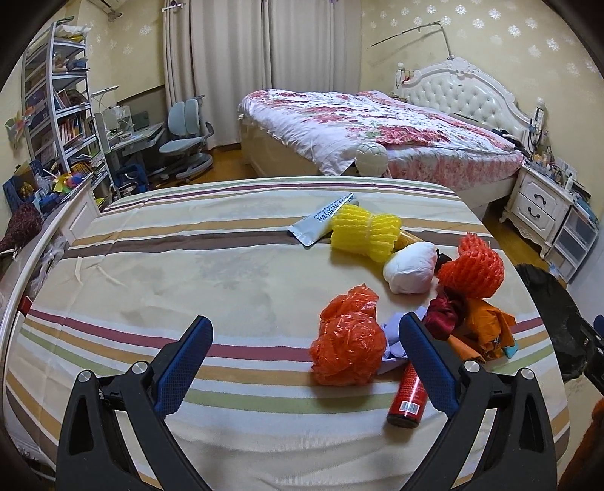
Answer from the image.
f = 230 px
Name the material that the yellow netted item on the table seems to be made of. Soft plastic foam.
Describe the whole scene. A table with a striped cover fills the foreground, with a pile of colorful items on its right side and two dark gripper fingers reaching in from below. Behind it is a bedroom with a floral-covered bed, a desk chair, a shelf full of belongings and pale curtains.
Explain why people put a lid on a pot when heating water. A lid traps heat and steam, so the water boils faster.
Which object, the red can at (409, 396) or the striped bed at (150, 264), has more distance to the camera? The striped bed
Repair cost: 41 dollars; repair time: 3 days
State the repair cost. The repair cost is 41 dollars.
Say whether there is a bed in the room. Yes, there is a bed in the background.
